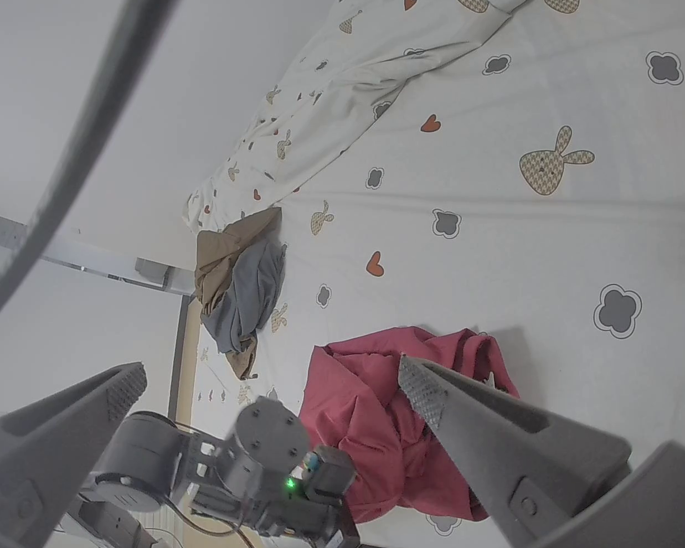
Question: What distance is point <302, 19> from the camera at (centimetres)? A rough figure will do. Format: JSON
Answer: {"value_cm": 72}

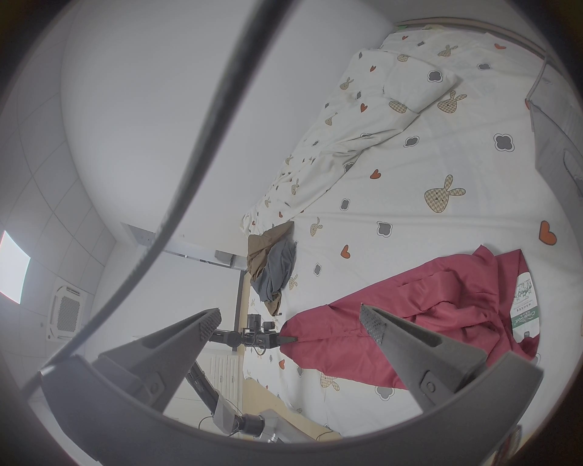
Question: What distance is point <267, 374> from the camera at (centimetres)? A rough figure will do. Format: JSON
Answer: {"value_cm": 63}

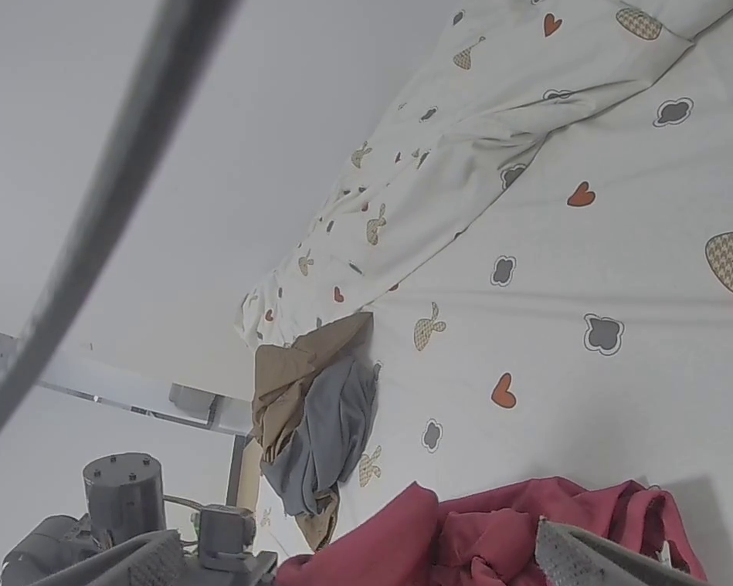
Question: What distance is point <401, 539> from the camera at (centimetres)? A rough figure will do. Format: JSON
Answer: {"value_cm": 28}

